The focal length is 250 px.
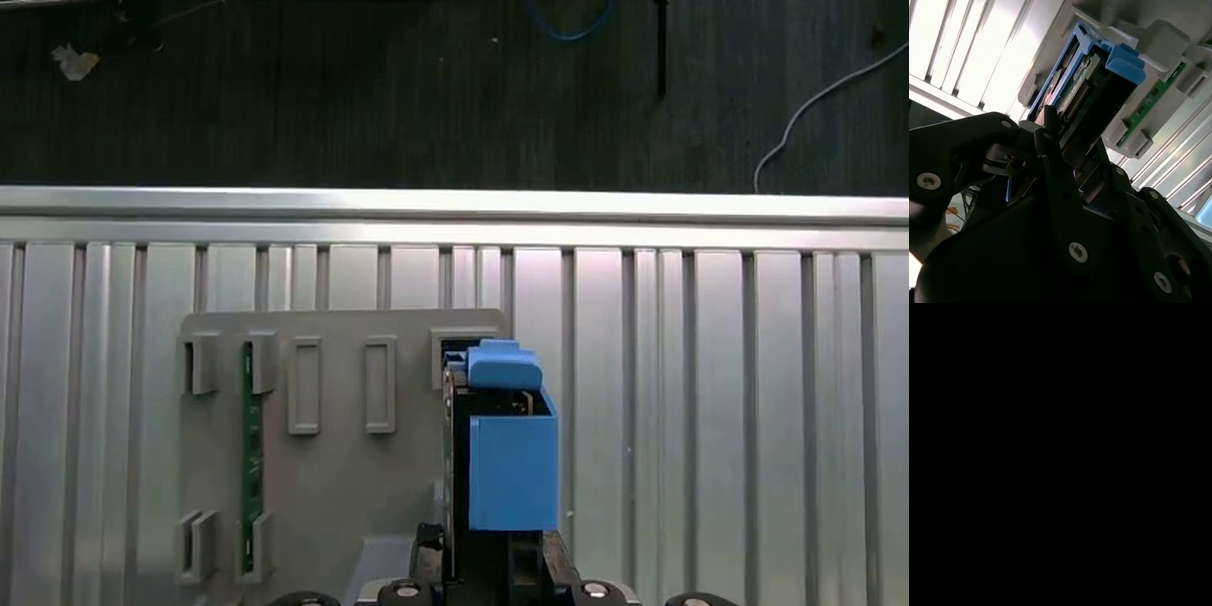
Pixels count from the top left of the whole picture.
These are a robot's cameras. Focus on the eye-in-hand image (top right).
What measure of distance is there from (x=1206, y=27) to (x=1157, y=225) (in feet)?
0.982

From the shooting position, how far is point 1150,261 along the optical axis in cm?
7.5

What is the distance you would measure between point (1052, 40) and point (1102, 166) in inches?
9.20

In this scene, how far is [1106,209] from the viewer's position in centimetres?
11.2

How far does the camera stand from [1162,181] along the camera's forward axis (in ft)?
1.437

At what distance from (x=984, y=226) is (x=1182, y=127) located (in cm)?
38.0

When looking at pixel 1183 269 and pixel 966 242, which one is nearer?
pixel 966 242

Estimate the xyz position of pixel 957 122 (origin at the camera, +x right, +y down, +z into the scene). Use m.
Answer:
(-0.040, -0.011, 0.095)

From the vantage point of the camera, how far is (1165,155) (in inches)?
16.09

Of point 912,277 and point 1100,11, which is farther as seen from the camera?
point 1100,11

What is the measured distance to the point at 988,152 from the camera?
0.341 feet

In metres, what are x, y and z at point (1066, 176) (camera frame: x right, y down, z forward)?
(0.002, 0.009, 0.093)

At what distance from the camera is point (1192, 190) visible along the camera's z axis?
0.451m

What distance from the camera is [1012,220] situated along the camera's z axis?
0.074 m

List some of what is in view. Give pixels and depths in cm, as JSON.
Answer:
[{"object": "disk", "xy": [1078, 87], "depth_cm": 13.5}]

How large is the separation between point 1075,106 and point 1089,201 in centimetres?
5.0

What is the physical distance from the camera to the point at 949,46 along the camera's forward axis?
31.7 centimetres

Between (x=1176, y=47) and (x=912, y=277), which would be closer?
(x=912, y=277)
